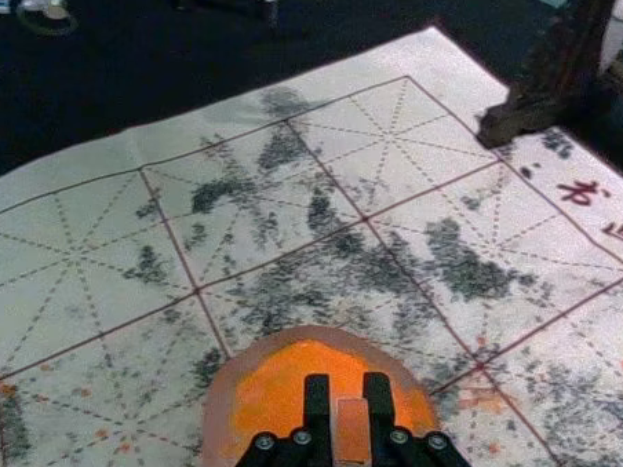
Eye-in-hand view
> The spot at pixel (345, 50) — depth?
15.8 inches
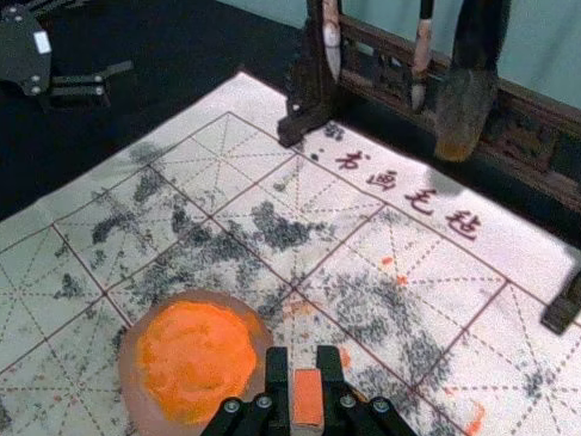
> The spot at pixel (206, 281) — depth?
13.2 inches
